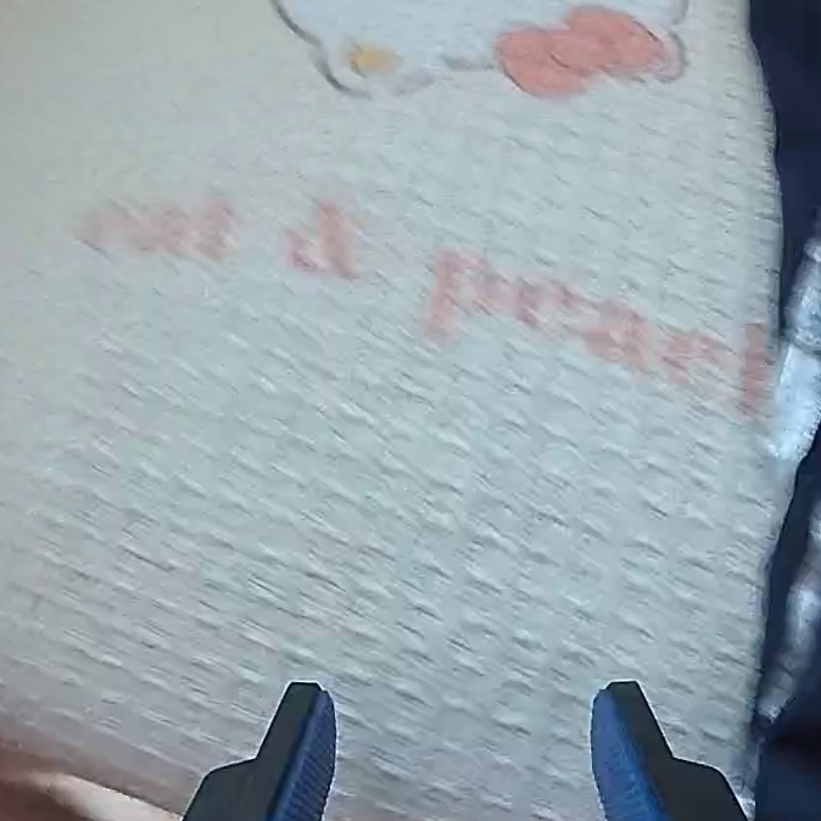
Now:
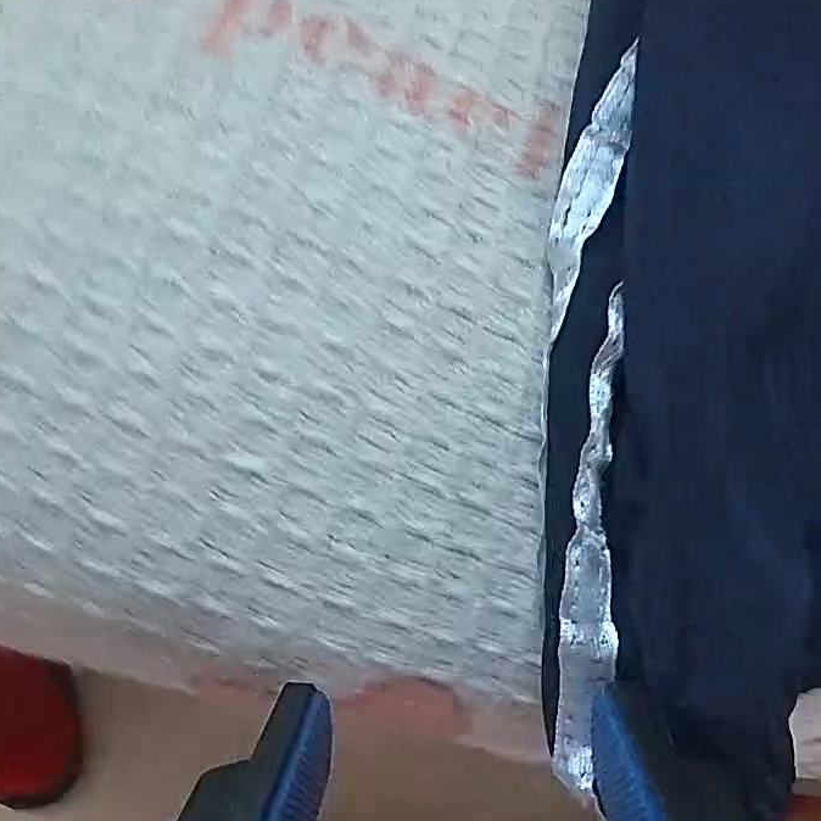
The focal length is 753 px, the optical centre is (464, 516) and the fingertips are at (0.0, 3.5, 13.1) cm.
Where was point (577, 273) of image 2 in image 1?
[793, 493]
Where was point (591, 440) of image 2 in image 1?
[794, 650]
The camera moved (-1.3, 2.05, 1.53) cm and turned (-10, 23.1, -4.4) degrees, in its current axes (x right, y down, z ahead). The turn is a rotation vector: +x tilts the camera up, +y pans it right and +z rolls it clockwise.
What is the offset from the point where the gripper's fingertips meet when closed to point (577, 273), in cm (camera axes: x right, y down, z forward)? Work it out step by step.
Match in image 1: (793, 493)
Lens distortion: too large to triangulate
Estimated depth ≈ 12.8 cm
Right of the camera ≈ 2.0 cm
Down from the camera ≈ -4.3 cm
From the fingertips = (right, down, depth) - fingertips = (2.0, -4.3, 12.8) - (0.0, 3.5, 13.1) = (2.0, -7.8, -0.3) cm
Would the fingertips close on that exact spot? no
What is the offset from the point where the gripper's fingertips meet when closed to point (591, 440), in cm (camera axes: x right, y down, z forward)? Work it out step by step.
Match in image 1: (794, 650)
Lens distortion: too large to triangulate
Estimated depth ≈ 12.4 cm
Right of the camera = (x - centre x) · depth / focal length = (591 - 464) · 12.4 / 753 = 2.1 cm
Down from the camera = (y - centre y) · depth / focal length = (440 - 516) · 12.4 / 753 = -1.3 cm
From the fingertips = (right, down, depth) - fingertips = (2.1, -1.3, 12.4) - (0.0, 3.5, 13.1) = (2.1, -4.8, -0.7) cm
Would the fingertips close on that exact spot? no
